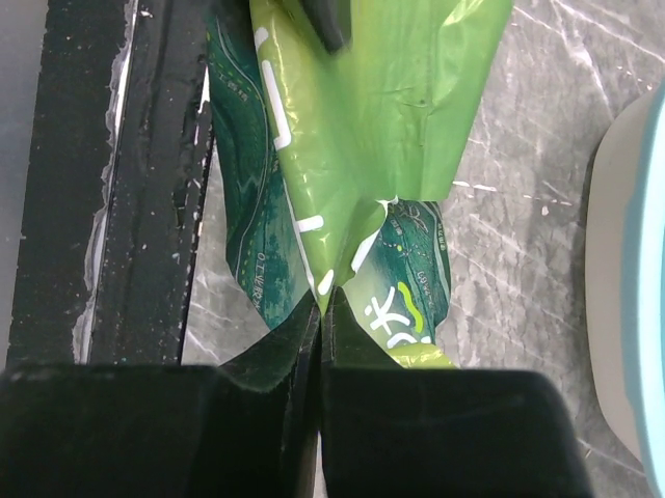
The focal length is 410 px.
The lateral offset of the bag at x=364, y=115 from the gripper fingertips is 1.3 centimetres right.
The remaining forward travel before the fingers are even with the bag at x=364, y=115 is 4.0 centimetres.
